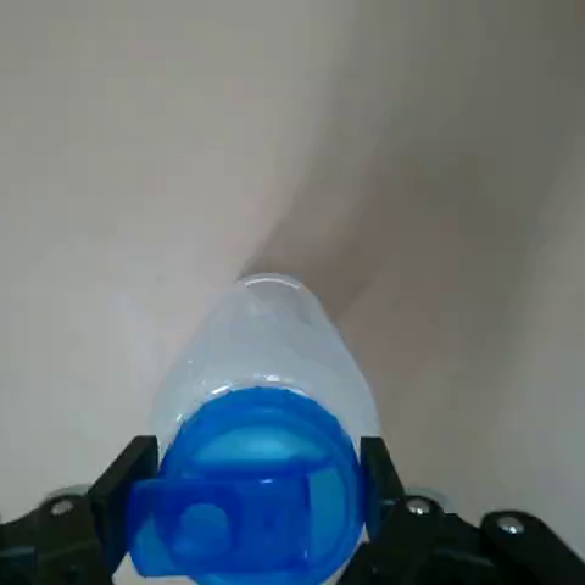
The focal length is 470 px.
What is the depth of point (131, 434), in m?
0.41
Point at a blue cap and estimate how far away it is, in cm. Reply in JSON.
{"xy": [251, 500], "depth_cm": 12.5}
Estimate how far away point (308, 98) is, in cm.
37.4
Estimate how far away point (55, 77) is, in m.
0.36
